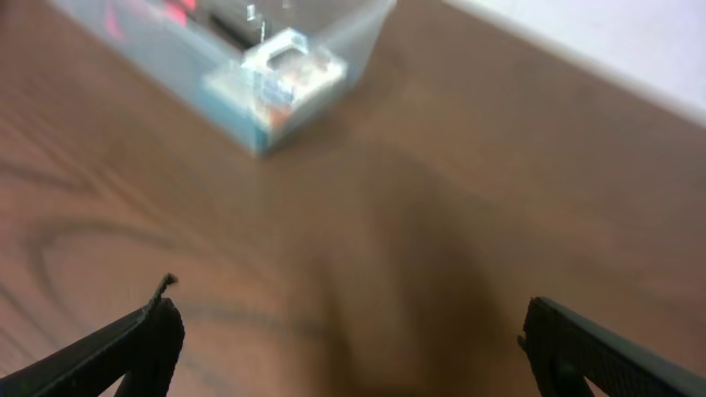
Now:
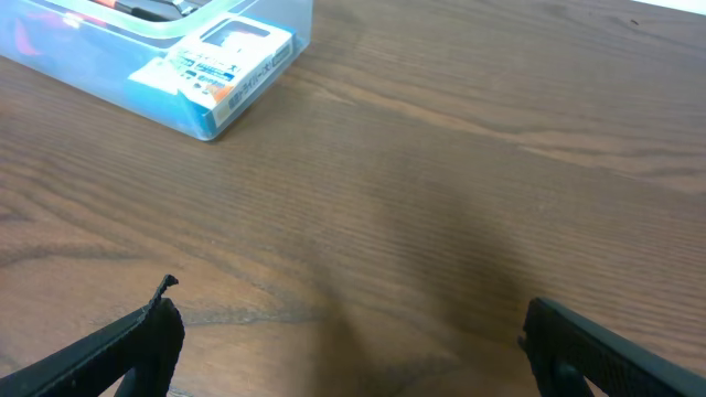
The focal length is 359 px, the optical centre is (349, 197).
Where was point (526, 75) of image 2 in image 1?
[547, 152]
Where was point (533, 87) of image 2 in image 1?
[551, 165]
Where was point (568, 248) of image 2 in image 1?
hidden
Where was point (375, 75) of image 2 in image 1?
[413, 123]
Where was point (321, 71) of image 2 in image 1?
[366, 108]
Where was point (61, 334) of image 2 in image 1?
[112, 302]
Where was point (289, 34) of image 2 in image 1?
[346, 71]
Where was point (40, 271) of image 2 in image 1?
[101, 243]
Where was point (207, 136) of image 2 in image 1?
[259, 151]
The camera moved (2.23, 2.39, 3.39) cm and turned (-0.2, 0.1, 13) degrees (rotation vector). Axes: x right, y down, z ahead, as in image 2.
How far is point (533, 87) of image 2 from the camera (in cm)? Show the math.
Same point in image 1: (551, 165)
Lens distortion: small
Corrected for the turn = (551, 165) rotated by (0.2, -0.1, -13) degrees = (538, 119)
Shift in y = 119 - 87 = 32 px
Pixels from centre = 119 - 197 = -78 px
Depth = (focal length * move down - pixels from centre * move ahead) / shift = (359 * 2.39 - (-78) * 3.39) / 32 = (858.01 - (-264.42)) / 32 = 1122.43 / 32 = 35.1 cm
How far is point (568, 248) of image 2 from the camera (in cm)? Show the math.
Same point in image 1: hidden, so can't triangulate
Estimated depth: about 23.8 cm
